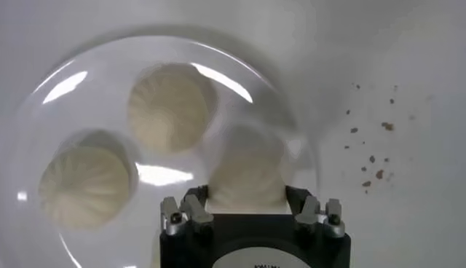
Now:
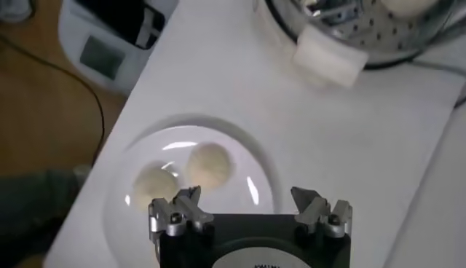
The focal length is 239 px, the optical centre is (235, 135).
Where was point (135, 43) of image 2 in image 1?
hidden
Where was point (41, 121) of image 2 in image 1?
out of view
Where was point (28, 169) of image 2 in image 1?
out of view
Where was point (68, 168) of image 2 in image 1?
hidden
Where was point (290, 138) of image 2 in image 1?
[296, 19]
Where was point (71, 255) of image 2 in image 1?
out of view
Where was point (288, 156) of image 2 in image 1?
[302, 51]
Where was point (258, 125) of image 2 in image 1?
[235, 15]
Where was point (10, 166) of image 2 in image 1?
out of view
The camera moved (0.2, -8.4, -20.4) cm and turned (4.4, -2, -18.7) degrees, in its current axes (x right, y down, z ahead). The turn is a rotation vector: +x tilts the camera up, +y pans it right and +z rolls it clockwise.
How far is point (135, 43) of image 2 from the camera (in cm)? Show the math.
In image 1: hidden, so can't triangulate
Depth by eye: about 96.0 cm
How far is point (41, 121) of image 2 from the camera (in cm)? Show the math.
In image 1: out of view, so can't triangulate
Depth by eye: about 122.4 cm
